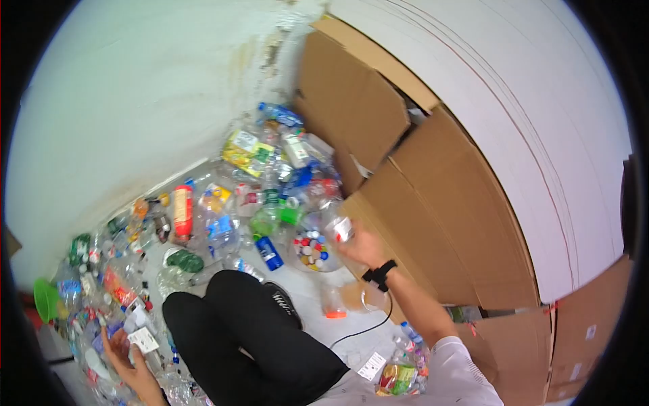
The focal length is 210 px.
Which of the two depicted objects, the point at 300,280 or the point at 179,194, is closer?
the point at 179,194

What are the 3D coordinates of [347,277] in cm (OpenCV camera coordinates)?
(11.7, 32.4, 91.0)

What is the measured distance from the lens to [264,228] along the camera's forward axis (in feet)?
2.686

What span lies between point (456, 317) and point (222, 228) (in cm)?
131.5

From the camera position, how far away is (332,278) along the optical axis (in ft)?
2.925

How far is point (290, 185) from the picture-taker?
787 mm

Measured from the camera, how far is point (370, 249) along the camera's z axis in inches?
18.84

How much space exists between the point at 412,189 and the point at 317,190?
1.074ft

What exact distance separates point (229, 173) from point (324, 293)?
2.117 feet

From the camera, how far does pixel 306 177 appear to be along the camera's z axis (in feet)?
2.751

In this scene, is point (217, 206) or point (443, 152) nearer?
point (443, 152)

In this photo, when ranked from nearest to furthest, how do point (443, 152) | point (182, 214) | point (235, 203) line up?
1. point (443, 152)
2. point (182, 214)
3. point (235, 203)

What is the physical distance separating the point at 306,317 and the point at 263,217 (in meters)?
0.464

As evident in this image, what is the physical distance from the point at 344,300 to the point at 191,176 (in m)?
0.910

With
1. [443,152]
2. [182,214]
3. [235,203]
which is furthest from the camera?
[235,203]

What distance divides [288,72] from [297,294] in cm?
90.5

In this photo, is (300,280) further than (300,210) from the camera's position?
Yes

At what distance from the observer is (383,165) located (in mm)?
670

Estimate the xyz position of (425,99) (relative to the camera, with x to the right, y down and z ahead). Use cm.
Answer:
(24.1, -25.0, 39.5)

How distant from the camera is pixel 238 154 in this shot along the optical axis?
0.751m

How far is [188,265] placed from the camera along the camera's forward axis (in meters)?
0.666

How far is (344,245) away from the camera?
520 millimetres

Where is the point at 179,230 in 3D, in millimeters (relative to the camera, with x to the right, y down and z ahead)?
(-558, 94, 668)
